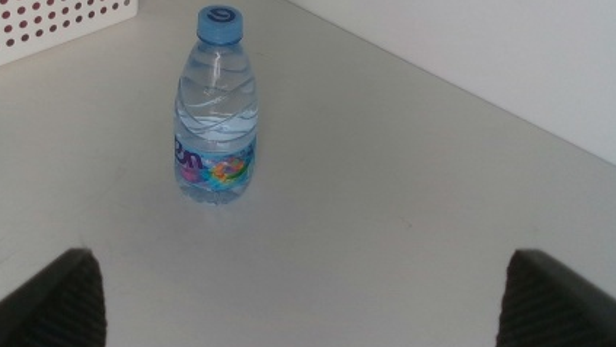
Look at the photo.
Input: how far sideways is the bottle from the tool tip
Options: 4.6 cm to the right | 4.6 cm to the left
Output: 4.6 cm to the left
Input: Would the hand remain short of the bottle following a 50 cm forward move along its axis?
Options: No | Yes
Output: No
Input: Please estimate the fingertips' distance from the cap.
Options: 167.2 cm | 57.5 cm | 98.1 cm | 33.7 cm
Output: 33.7 cm
